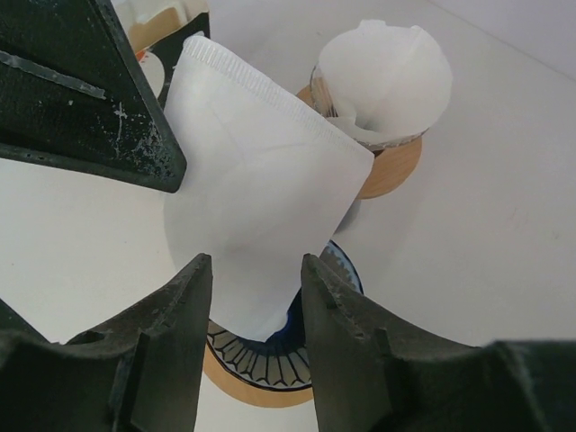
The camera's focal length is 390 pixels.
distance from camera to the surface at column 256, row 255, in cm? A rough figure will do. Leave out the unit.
17
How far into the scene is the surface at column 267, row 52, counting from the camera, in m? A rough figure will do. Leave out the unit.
0.55
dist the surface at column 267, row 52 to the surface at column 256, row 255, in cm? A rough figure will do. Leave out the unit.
45
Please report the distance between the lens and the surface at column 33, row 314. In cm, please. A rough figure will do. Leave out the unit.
37
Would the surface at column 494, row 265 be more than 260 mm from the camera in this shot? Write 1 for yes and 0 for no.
1
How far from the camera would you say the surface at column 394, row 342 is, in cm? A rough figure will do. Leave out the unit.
7
